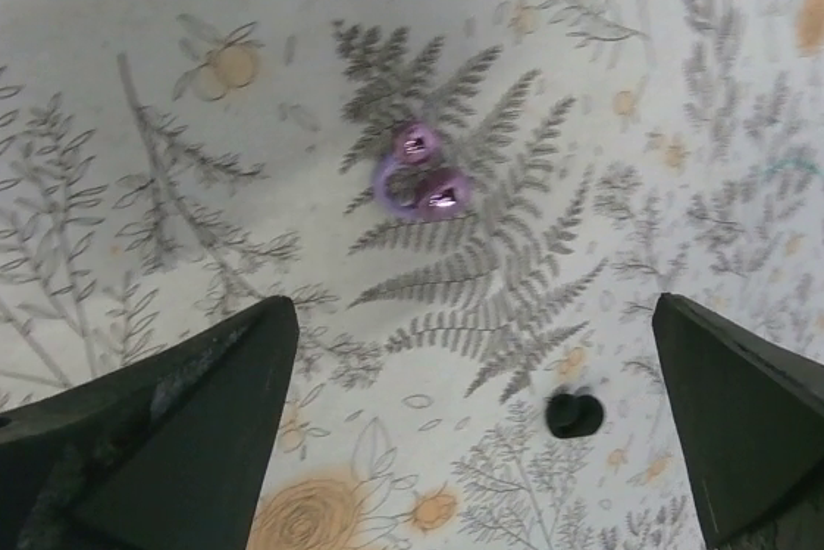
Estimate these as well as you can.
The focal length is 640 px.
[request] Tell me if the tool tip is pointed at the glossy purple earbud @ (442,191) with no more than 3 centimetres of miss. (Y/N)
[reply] Y
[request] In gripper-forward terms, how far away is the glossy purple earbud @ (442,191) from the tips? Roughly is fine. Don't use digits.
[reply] Five centimetres
